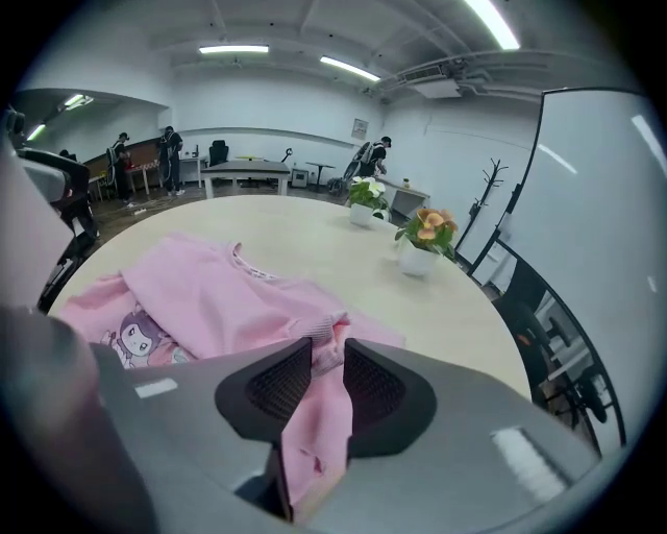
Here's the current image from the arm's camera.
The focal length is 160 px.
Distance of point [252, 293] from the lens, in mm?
About 191 mm.
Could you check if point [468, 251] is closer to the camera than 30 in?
No
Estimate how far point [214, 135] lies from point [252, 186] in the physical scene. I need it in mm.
That's roughly 1753 mm.
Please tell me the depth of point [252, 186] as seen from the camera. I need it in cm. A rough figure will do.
355 cm from the camera.
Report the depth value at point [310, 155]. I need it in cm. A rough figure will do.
The depth is 387 cm.
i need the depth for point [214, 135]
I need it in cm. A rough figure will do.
I'd estimate 275 cm.
